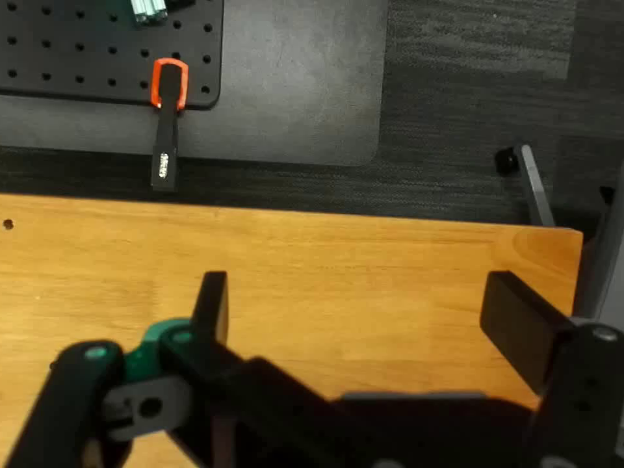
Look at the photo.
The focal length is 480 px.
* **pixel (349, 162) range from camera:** 44.5 centimetres
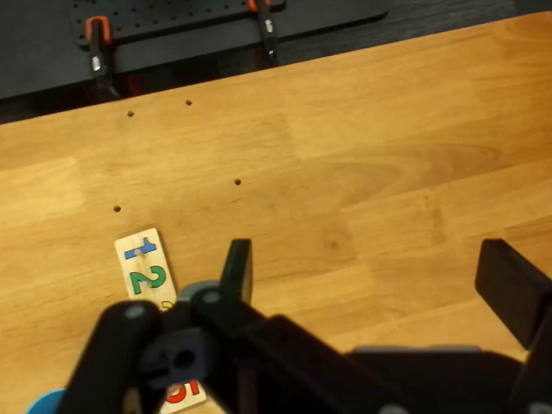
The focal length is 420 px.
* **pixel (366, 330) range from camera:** 51.4 centimetres
